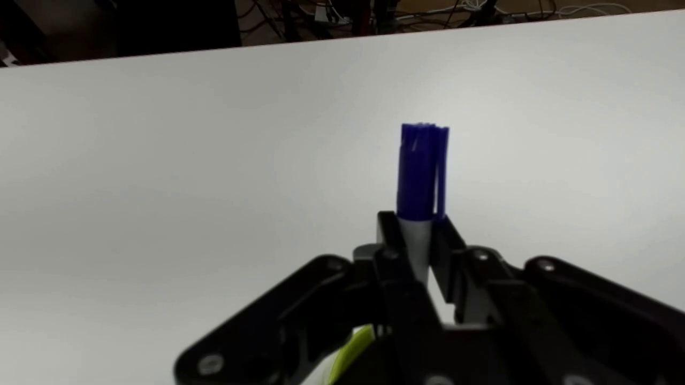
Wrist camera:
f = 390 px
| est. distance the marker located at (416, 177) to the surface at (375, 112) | 27.7 centimeters. |
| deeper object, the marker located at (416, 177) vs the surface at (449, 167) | The surface at (449, 167). |
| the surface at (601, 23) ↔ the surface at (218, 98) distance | 49.5 centimeters. |
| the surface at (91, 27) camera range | 131.2 centimeters. |
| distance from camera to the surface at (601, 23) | 51.4 centimeters. |
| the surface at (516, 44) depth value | 48.2 centimeters. |
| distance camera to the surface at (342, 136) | 40.1 centimeters. |
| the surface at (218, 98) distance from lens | 40.4 centimeters. |
